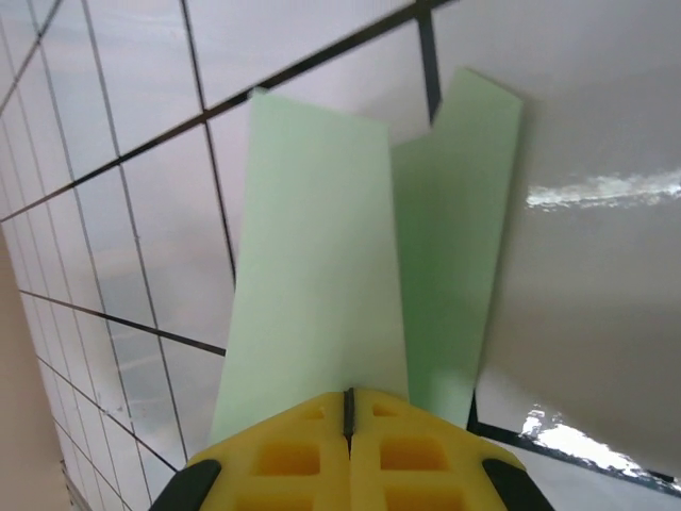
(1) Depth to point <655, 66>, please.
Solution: 67 millimeters.
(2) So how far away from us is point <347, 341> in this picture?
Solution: 105 millimeters.
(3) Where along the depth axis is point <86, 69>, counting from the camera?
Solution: 239 millimeters.
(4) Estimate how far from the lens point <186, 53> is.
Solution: 161 millimeters.
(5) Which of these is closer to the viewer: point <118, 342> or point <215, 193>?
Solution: Point <215, 193>.
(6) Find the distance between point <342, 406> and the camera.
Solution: 81 millimeters.
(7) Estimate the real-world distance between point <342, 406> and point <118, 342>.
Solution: 282 millimeters.
